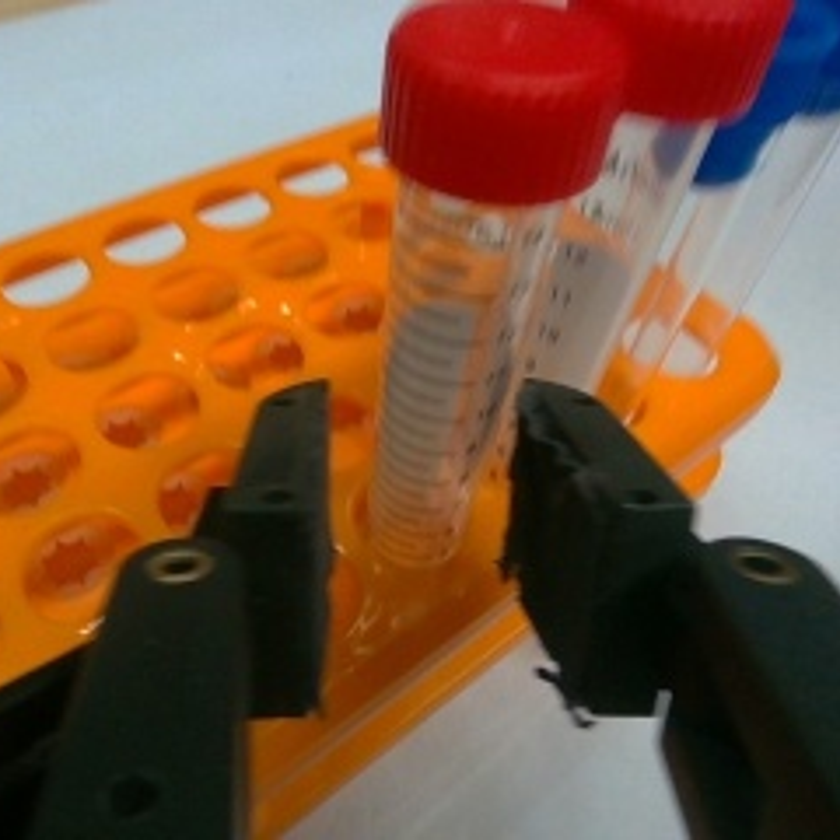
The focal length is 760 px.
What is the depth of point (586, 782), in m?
0.141
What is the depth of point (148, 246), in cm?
17.5
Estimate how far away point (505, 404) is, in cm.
9.0
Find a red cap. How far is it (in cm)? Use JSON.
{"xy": [505, 71], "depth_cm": 5.9}
